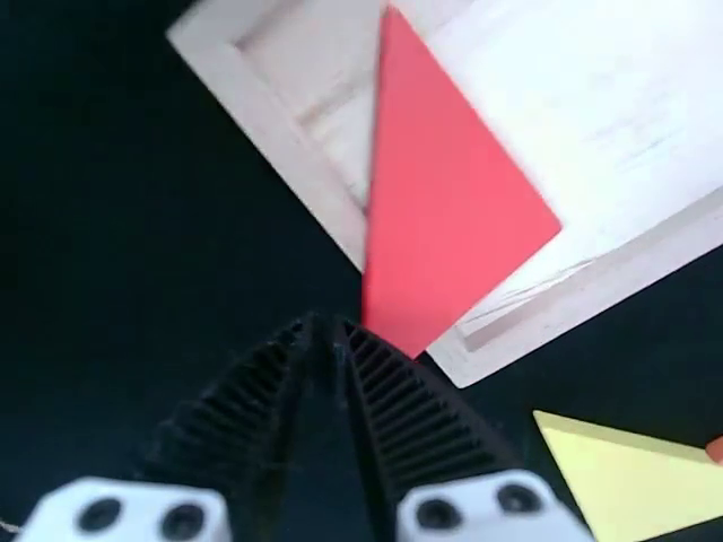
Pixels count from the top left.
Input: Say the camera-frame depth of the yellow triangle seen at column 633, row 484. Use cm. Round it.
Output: The camera sees the yellow triangle seen at column 633, row 484 at a depth of 18 cm.
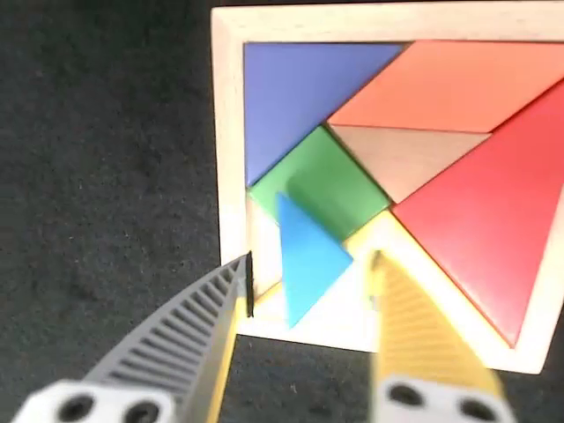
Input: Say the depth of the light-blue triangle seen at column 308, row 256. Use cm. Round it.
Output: The camera sees the light-blue triangle seen at column 308, row 256 at a depth of 13 cm.
